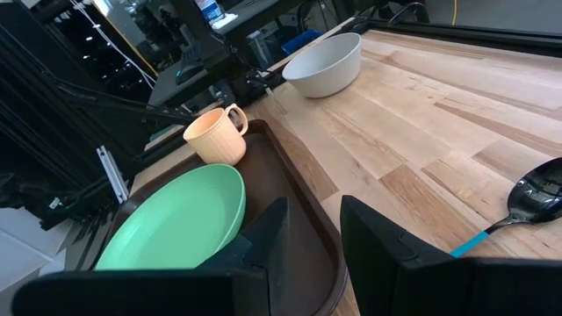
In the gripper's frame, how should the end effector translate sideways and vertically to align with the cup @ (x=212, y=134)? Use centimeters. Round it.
left 14 cm and down 7 cm
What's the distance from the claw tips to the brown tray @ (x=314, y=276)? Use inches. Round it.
roughly 8 in
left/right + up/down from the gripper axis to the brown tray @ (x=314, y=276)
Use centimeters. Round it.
right 2 cm and down 16 cm
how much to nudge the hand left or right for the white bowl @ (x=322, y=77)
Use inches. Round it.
right 2 in
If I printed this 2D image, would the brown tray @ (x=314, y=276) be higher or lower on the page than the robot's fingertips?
lower
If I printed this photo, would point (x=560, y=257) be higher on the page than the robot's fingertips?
no
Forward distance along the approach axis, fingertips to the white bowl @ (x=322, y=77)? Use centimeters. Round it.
roughly 44 cm
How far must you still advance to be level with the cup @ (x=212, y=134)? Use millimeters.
roughly 367 mm
